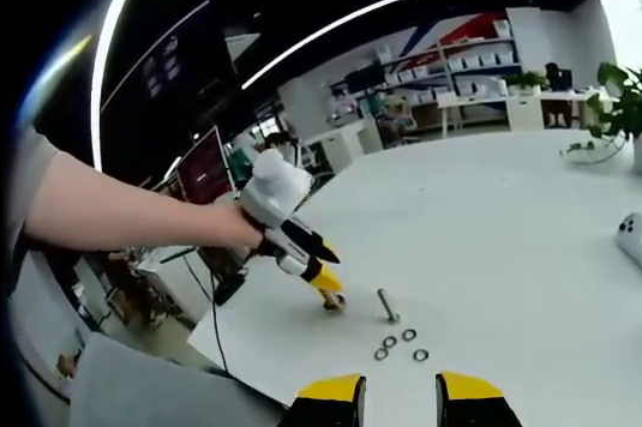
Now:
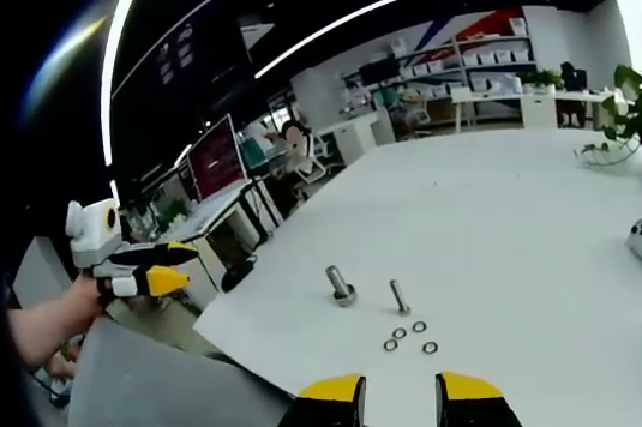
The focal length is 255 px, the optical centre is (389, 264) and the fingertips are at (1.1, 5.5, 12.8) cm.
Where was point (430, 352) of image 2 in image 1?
[421, 359]
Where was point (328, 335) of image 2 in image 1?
[319, 345]
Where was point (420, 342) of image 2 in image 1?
[411, 350]
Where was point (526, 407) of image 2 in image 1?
[524, 407]
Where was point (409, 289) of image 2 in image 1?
[398, 296]
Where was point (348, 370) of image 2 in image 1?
[345, 372]
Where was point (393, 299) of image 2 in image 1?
[381, 308]
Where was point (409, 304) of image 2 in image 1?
[398, 311]
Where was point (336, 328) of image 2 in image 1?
[327, 338]
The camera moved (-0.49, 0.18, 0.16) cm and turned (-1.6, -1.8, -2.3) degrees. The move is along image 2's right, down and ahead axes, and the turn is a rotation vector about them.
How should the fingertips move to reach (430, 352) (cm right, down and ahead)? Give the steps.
Same point in image 1: (421, 359)
Lens distortion: small
With the camera's turn undone = (421, 359) rotated by (1.6, 1.8, 2.3) degrees = (425, 353)
Disparity in x = 425 - 430 = -5 px, too small to triangulate
Estimated depth ≈ 29.2 cm
Right of the camera ≈ 4.9 cm
Down from the camera ≈ 10.7 cm
Offset = (right, down, depth) - fingertips = (4.9, 10.7, 29.2) - (1.1, 5.5, 12.8) = (3.8, 5.2, 16.4) cm
If I closed now, would that point be between the fingertips? no
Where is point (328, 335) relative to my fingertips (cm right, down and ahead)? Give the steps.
Same point in image 1: (319, 345)
Lens distortion: small
With the camera's turn undone = (319, 345) rotated by (1.6, 1.8, 2.3) degrees = (325, 334)
Disparity in x = 325 - 328 = -3 px, too small to triangulate
Estimated depth ≈ 36.3 cm
Right of the camera ≈ -9.2 cm
Down from the camera ≈ 10.6 cm
Offset = (right, down, depth) - fingertips = (-9.2, 10.6, 36.3) - (1.1, 5.5, 12.8) = (-10.3, 5.1, 23.5) cm
If I closed now, would that point be between the fingertips? no
